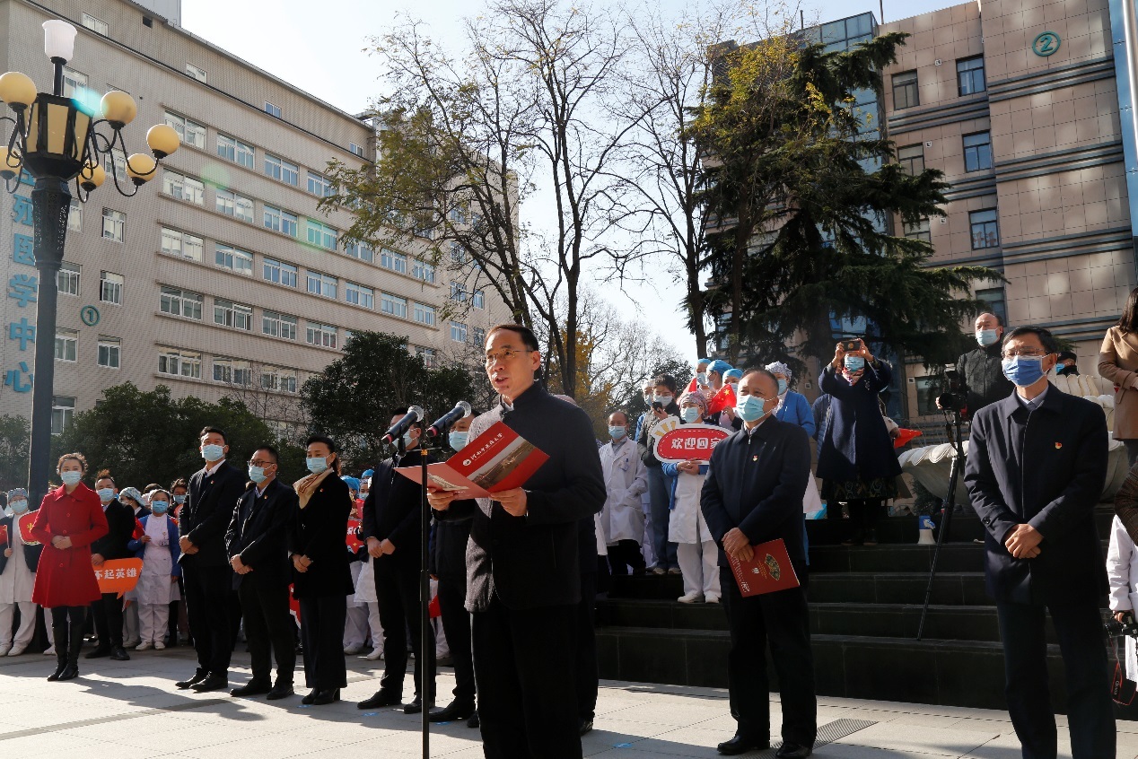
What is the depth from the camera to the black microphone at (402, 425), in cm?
456.2
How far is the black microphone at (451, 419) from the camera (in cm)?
420.3
